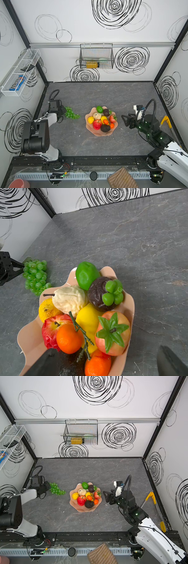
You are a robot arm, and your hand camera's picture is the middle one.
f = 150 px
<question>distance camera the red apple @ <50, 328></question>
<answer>290 mm.</answer>
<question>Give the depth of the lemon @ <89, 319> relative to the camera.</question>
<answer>268 mm.</answer>
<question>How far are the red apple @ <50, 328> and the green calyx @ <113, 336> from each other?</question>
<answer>138 mm.</answer>
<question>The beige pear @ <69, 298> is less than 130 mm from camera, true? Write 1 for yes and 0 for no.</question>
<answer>0</answer>
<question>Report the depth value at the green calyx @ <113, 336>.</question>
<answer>203 mm.</answer>
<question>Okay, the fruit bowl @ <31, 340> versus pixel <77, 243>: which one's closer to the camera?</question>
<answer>The fruit bowl @ <31, 340>.</answer>
